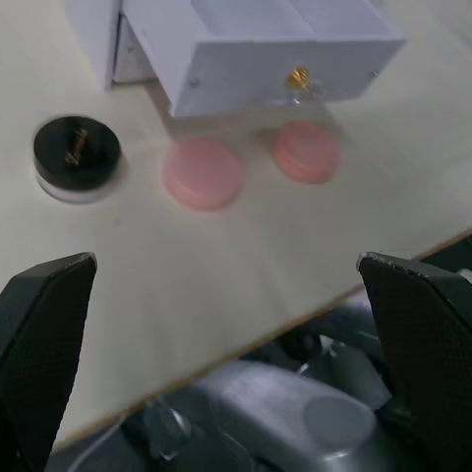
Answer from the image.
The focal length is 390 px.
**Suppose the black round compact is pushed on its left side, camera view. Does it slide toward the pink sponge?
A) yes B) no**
A) yes

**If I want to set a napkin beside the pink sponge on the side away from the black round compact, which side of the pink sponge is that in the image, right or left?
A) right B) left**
A) right

